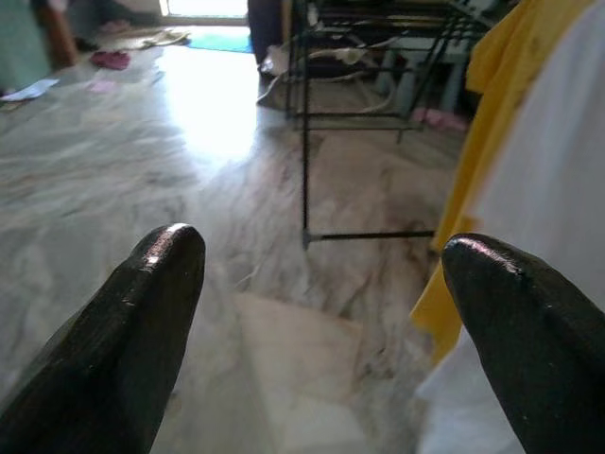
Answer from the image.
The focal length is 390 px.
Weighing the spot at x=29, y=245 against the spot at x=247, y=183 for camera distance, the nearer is the spot at x=29, y=245.
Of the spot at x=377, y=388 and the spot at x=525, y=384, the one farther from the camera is the spot at x=377, y=388.
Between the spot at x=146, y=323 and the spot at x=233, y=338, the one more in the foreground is the spot at x=146, y=323.
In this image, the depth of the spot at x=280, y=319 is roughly 92.5 cm.
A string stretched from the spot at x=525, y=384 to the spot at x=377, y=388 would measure 82.4 cm.
